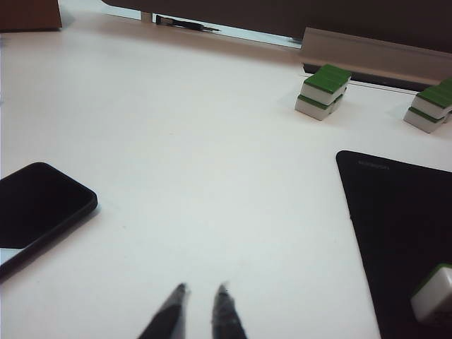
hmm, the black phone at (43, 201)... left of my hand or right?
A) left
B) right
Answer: A) left
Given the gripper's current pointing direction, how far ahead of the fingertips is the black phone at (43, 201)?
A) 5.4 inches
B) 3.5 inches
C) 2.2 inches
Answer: A) 5.4 inches
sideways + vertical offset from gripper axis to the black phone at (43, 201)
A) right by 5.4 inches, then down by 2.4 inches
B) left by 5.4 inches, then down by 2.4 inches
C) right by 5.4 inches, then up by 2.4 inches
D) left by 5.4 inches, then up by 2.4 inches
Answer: B) left by 5.4 inches, then down by 2.4 inches
